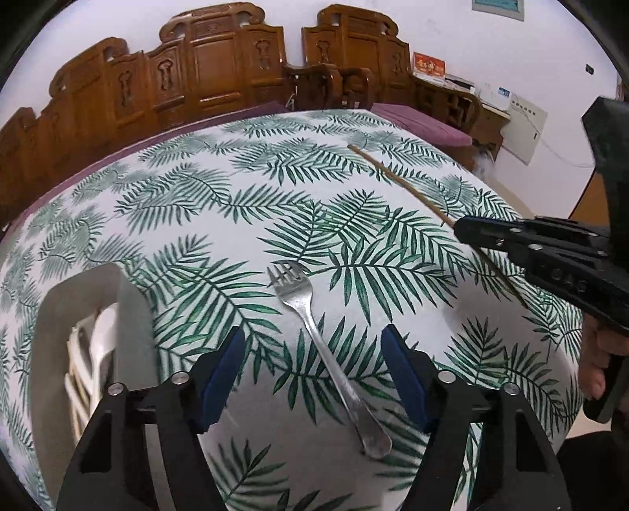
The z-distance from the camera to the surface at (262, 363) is 0.158 meters.
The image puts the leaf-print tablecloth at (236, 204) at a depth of 0.272 meters.
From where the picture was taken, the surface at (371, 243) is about 0.237 meters away.
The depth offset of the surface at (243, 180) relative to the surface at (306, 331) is 0.133 meters.
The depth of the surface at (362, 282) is 0.205 meters.
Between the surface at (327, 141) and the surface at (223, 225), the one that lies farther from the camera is the surface at (327, 141).
